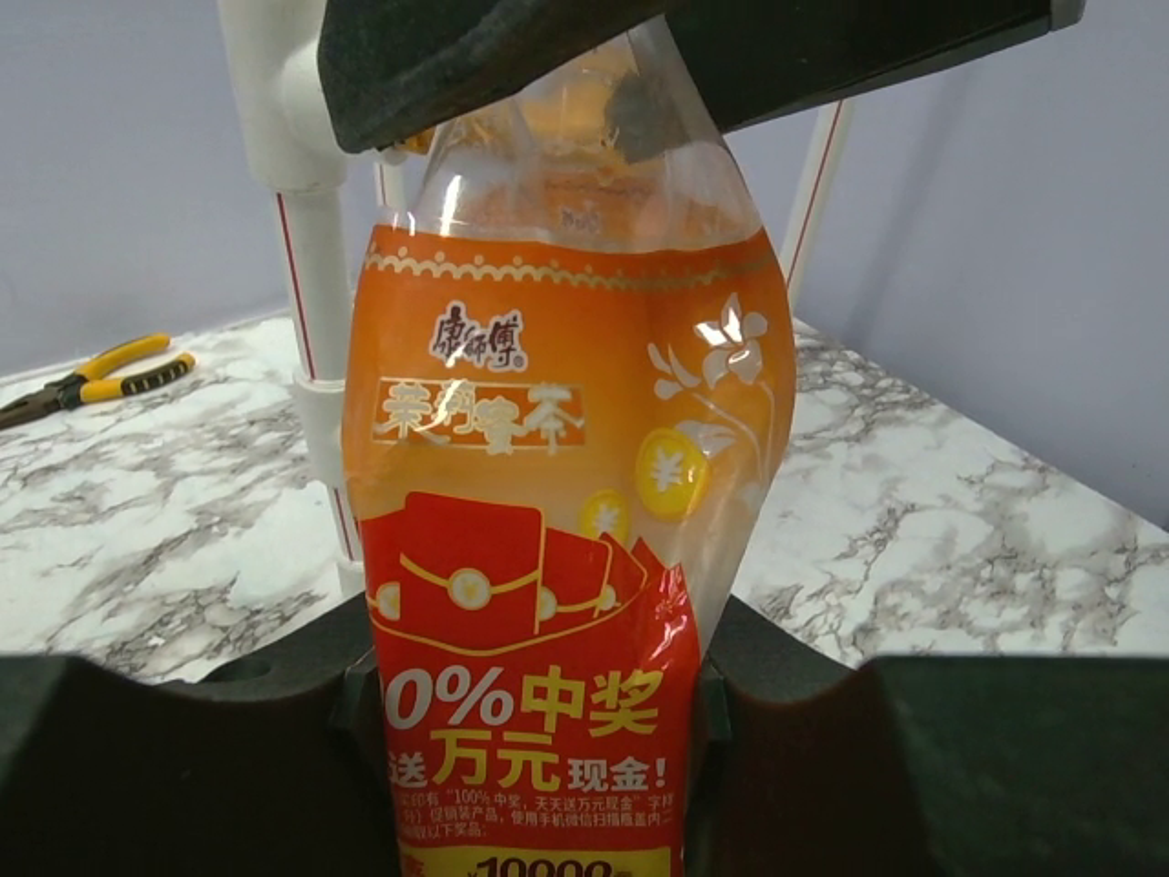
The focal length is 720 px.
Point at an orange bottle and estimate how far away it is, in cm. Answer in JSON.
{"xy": [567, 455], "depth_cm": 7.4}
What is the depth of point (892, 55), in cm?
12.4
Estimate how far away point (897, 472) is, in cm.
58.9
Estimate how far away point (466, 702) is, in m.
0.076
